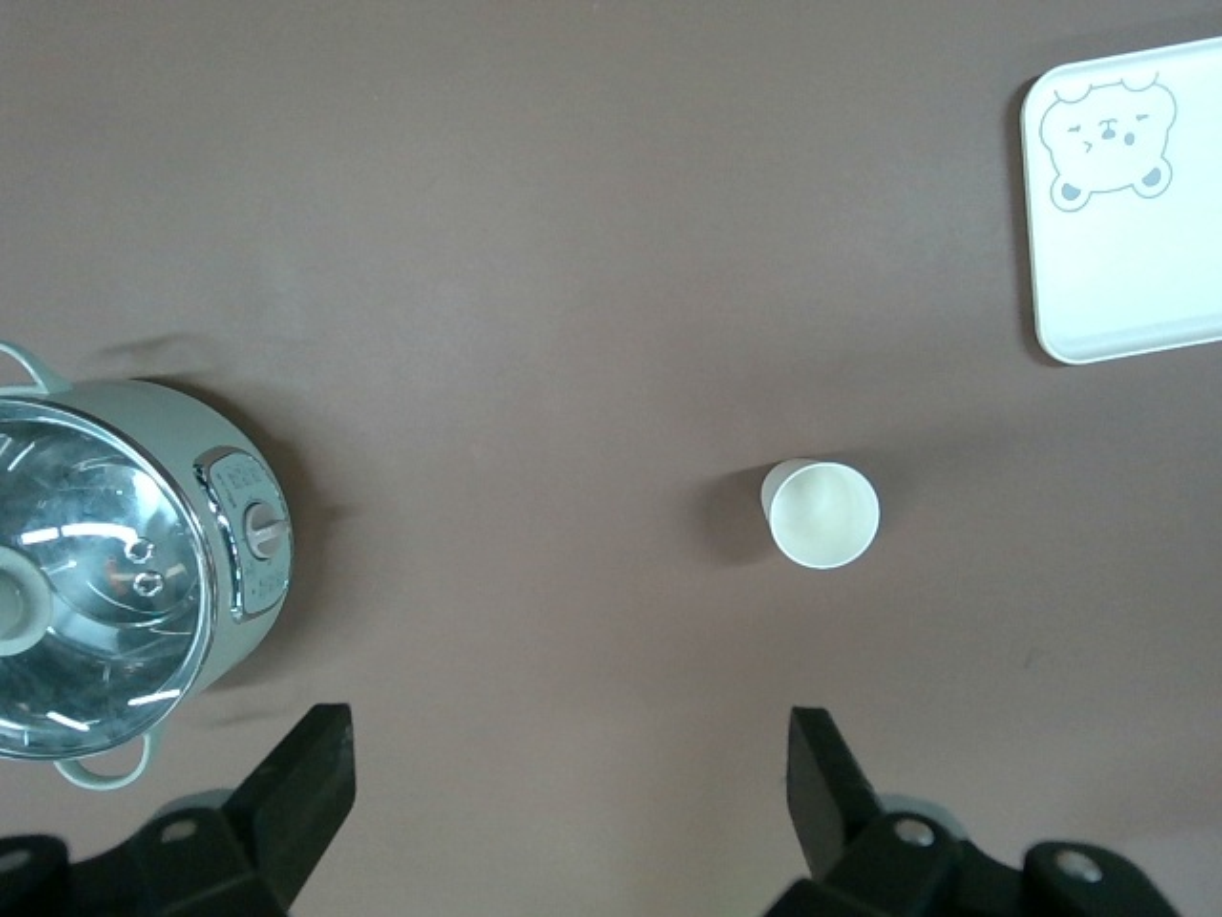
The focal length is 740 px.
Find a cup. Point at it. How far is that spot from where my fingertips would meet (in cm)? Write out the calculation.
Where the fingertips would meet: at (570, 746), depth ~ 16.4 cm
Cup: at (821, 505), depth ~ 55.3 cm
Forward = object depth - fingertip depth = 55.3 - 16.4 = 38.9 cm
Right of the fingertips ~ 16.3 cm
Down from the fingertips ~ -3.4 cm
Total distance = sqrt(forward**2 + right**2 + down**2) = sqrt(38.9**2 + 16.3**2 + (-3.4)**2) = 42.3 cm
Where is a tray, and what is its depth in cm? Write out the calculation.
Location: (1121, 132)
Opposite edges: (1121, 56), (1121, 356)
Span in the image = 356 - 56 = 300 px
Physical span ~ 22.2 cm
Distance = focal length * physical span / span in the image = 740 * 22.2 / 300 = 54.8 cm
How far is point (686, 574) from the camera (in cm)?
61.3
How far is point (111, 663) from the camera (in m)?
0.52
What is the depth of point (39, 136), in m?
0.55
